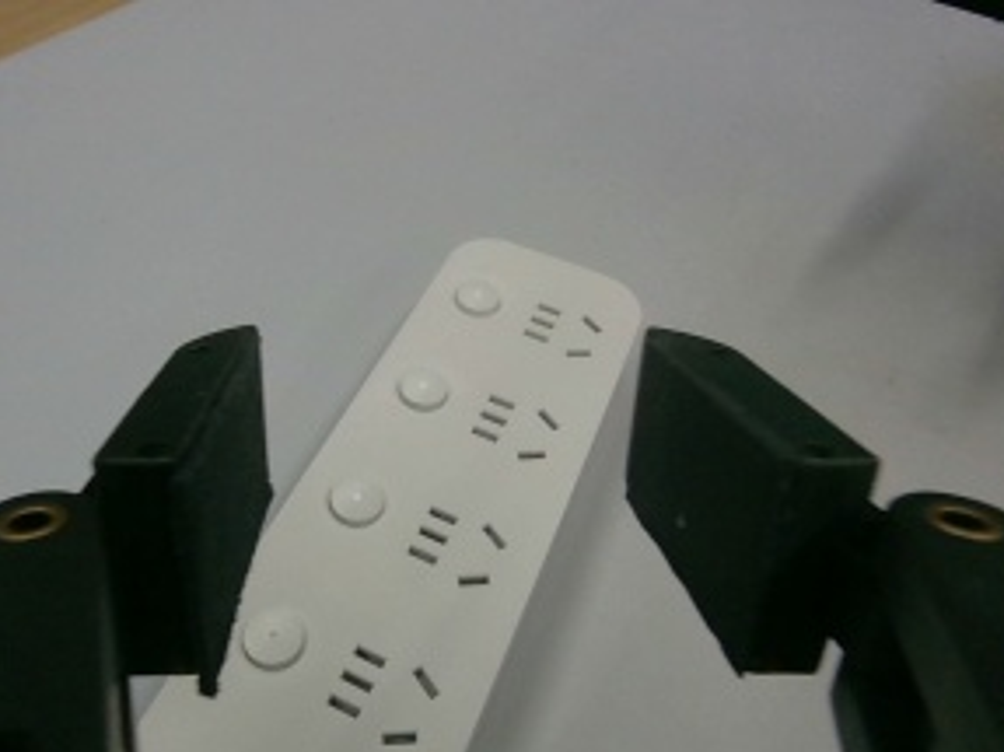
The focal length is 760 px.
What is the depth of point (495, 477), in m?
0.21
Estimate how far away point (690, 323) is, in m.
0.29
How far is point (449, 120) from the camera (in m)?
0.36
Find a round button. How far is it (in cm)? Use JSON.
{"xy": [278, 627], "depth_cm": 17.9}
